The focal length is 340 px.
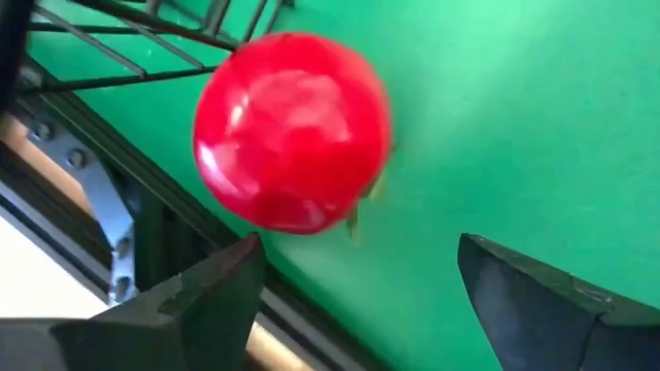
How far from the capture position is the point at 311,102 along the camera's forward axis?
105 mm

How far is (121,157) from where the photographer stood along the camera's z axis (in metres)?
0.18

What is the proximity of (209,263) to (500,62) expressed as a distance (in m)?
0.14

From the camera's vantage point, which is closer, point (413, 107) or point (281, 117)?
point (281, 117)

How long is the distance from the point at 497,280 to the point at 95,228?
0.22 metres

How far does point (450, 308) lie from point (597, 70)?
0.425 ft

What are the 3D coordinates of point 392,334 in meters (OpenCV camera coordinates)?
(0.033, 0.082, 0.187)

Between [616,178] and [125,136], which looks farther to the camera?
[125,136]

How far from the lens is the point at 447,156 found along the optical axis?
16.0 centimetres

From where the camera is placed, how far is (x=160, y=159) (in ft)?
0.61

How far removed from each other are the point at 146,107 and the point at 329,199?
0.421 feet

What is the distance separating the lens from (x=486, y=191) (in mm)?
160

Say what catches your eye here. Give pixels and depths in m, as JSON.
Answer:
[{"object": "round red tomato", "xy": [292, 131], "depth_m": 0.106}]

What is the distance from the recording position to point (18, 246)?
21.1 centimetres

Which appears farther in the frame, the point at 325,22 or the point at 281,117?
the point at 325,22

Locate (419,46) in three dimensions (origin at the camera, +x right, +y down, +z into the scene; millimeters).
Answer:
(39, -65, 151)

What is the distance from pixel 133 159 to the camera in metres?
0.18

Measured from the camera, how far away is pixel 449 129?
0.16 m
